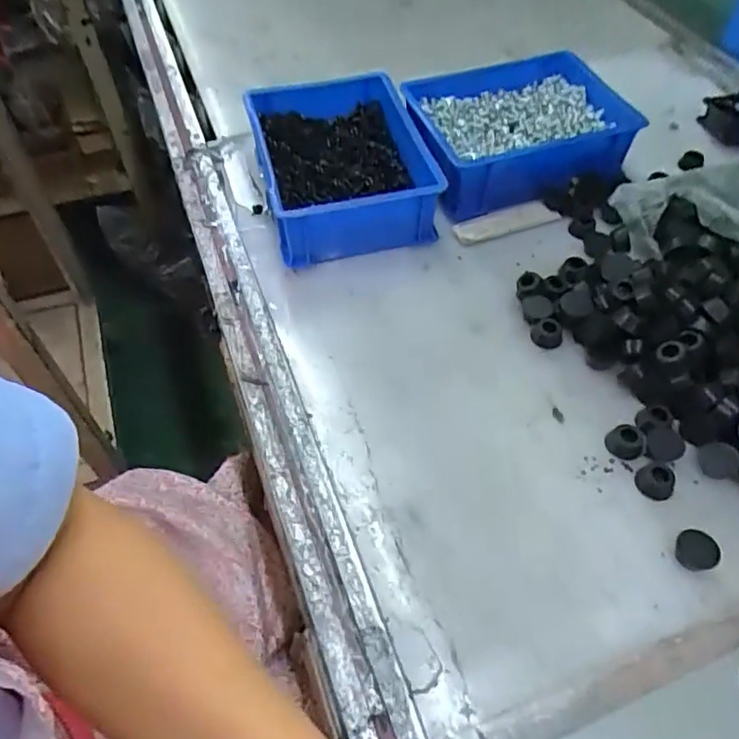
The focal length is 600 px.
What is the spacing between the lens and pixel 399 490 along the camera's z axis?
0.403 metres

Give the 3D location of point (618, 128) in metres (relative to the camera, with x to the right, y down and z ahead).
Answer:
(0.229, -0.222, 0.554)

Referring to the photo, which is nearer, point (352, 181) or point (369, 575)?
point (369, 575)

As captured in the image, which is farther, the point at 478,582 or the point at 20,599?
the point at 478,582

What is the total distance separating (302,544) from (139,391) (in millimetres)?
1050

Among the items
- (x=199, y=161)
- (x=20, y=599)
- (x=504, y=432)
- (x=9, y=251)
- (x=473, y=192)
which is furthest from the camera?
(x=9, y=251)

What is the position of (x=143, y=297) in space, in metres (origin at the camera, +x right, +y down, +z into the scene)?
(-0.546, -0.174, 1.458)

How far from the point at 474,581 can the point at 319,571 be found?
0.312 feet

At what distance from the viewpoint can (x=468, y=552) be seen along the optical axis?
377mm

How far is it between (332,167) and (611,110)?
281mm

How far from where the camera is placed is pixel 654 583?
0.369 meters

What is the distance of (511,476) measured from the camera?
1.319ft

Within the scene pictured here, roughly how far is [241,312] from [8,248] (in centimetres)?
103.3

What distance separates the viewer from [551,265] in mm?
538

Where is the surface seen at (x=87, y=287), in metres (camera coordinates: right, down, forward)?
(-0.598, -0.174, 1.279)

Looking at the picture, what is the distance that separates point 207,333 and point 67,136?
20.14 inches

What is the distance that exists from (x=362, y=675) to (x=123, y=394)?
1.128 m

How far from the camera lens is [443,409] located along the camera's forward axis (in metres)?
0.434

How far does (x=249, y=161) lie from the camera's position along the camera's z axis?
0.609 meters

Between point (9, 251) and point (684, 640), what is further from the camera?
point (9, 251)

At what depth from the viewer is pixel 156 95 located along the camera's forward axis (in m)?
0.660

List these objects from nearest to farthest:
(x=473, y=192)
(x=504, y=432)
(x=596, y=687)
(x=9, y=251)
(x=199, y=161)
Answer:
(x=596, y=687) < (x=504, y=432) < (x=473, y=192) < (x=199, y=161) < (x=9, y=251)

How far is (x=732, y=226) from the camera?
468 mm
